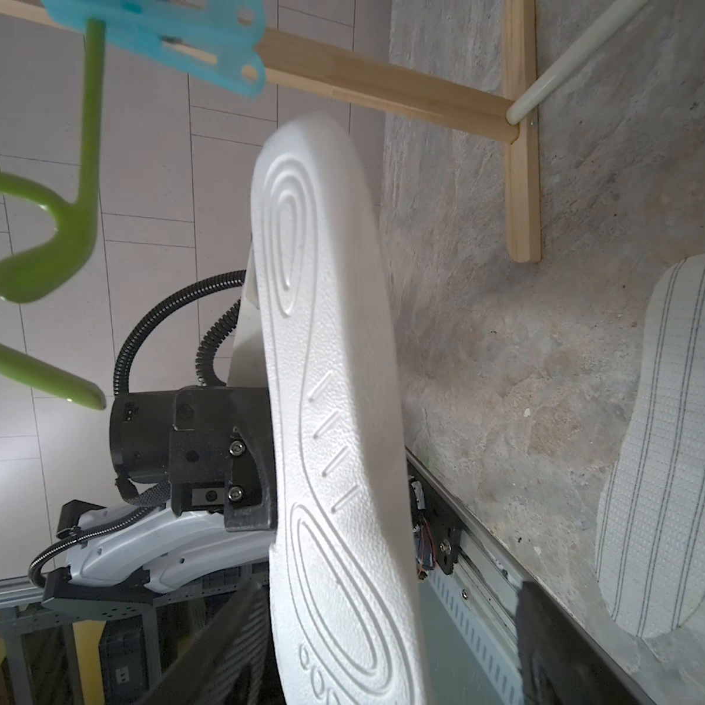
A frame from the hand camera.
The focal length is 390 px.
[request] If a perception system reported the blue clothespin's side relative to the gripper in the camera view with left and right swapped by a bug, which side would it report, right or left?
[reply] right
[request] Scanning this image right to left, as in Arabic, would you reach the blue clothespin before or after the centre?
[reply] after
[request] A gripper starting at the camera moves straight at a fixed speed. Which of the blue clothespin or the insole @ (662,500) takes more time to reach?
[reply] the insole
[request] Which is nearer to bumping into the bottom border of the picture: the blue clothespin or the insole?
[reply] the insole
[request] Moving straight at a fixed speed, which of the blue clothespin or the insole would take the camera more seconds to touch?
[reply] the insole
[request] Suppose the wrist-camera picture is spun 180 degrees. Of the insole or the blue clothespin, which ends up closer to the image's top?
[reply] the insole
